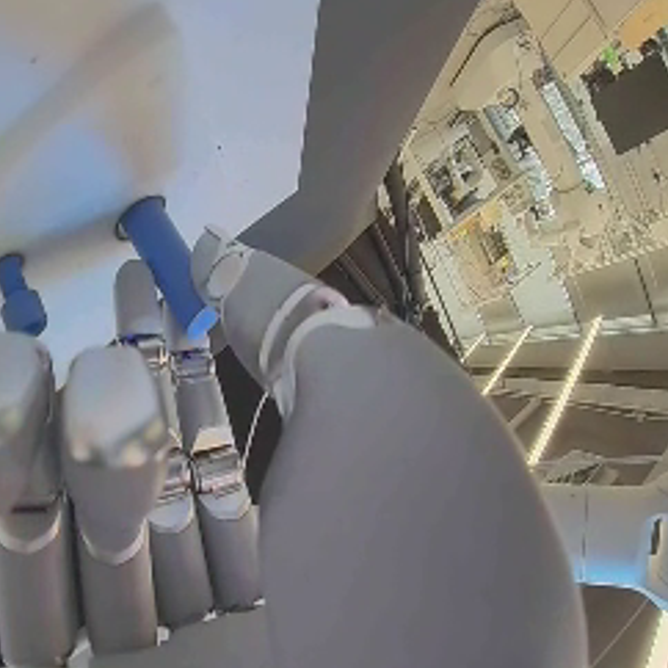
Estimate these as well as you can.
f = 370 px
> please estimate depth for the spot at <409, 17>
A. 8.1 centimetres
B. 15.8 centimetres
B.
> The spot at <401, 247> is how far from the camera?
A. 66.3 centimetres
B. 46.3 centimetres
A.
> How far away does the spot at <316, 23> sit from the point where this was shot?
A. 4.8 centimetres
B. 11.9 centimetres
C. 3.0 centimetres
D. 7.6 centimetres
B.
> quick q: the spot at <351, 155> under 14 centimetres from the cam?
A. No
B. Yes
A.
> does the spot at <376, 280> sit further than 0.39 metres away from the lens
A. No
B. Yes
B.
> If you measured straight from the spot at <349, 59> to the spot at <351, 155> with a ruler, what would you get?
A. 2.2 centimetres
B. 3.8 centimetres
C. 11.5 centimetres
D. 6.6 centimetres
C.
